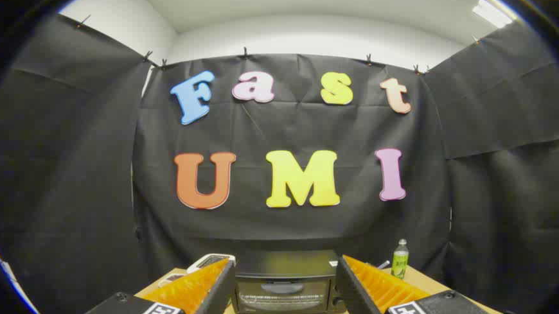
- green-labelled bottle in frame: Yes
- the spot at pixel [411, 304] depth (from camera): 5.1 cm
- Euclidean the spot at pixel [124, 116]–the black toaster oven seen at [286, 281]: 111.1 cm
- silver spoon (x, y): Not visible
